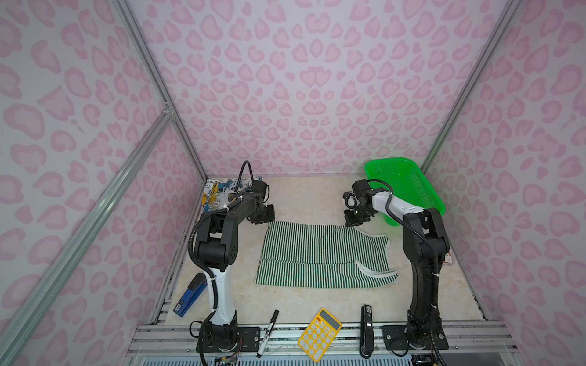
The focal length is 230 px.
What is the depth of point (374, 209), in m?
0.764
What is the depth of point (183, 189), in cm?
110.0
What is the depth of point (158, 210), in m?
0.907
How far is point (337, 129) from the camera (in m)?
1.065
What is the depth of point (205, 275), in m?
0.583
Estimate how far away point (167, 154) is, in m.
0.964
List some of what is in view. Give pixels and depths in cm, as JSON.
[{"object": "green white striped garment", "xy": [334, 256], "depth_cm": 93.4}, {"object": "blue stapler", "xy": [191, 295], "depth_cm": 80.4}, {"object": "green plastic basket", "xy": [402, 174], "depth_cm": 120.8}]
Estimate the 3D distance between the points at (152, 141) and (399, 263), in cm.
103.8
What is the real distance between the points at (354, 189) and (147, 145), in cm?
75.9
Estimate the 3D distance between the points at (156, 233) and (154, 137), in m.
0.367
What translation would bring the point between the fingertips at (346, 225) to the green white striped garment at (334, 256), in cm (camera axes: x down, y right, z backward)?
11.6, -6.4, 7.7
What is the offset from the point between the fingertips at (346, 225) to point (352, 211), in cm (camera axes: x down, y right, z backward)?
-6.6, 0.8, 8.9
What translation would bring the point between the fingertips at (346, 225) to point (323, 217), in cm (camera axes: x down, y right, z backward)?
-3.0, -9.6, -5.0
